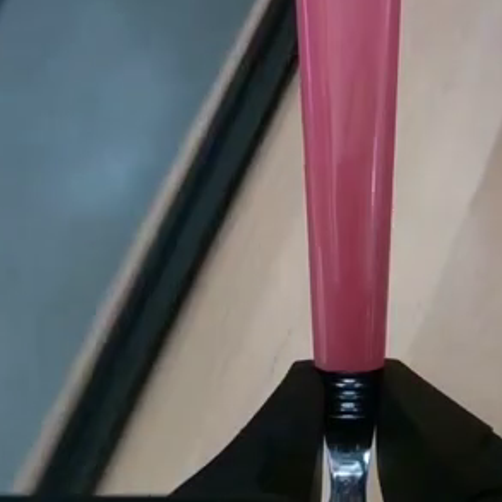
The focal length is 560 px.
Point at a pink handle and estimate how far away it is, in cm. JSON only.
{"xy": [346, 0], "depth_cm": 8.9}
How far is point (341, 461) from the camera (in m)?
0.10
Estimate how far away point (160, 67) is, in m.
1.29
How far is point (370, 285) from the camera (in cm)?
9.8
